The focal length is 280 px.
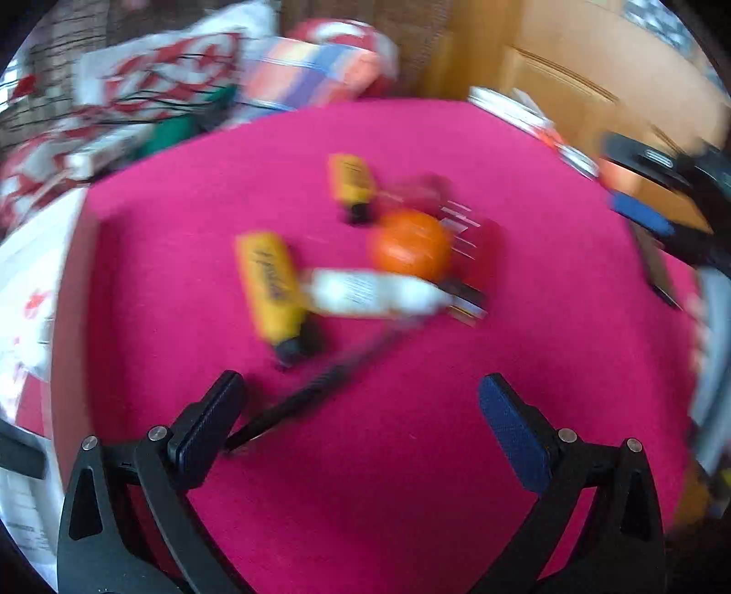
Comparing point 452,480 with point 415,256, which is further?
point 415,256

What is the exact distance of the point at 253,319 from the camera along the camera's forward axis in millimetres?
132

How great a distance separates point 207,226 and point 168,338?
8.4 cm

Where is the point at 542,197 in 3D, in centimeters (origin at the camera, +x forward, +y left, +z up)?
(24.8, -19.8, 11.1)

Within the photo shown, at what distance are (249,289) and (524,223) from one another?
0.729 feet

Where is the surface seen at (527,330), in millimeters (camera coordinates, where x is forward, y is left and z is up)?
(148, -100, -19)

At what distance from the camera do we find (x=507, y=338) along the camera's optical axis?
0.143m

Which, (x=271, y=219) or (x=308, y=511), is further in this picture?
(x=271, y=219)

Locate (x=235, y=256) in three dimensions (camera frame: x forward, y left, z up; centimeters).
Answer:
(15.3, 7.5, 2.5)

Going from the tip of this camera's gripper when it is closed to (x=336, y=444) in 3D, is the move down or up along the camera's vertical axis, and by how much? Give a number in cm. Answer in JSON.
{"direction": "down", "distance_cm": 2.5}

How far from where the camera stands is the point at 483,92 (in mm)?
407

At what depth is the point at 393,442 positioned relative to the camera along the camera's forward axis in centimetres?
10.7

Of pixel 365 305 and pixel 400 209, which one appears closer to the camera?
pixel 365 305

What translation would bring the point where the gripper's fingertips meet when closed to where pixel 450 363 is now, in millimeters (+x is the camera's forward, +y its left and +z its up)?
(1, -44, 3)

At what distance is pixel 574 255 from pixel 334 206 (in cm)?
21.2

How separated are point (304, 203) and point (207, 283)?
0.286 feet

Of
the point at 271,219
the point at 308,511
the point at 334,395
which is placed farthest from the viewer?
the point at 271,219

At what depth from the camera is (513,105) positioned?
37.8 centimetres

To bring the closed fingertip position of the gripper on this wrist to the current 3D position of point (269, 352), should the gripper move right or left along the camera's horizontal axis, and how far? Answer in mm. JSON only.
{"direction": "left", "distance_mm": 42}

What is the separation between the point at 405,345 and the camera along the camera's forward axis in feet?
0.441

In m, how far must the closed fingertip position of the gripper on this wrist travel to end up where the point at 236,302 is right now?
0.073

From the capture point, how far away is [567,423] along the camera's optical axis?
11.5 cm

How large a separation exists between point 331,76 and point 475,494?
0.460 metres

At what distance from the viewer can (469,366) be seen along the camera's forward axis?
0.431ft

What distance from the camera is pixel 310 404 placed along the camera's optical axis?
11.2cm

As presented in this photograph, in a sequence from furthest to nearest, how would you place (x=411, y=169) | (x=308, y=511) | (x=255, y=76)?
1. (x=255, y=76)
2. (x=411, y=169)
3. (x=308, y=511)
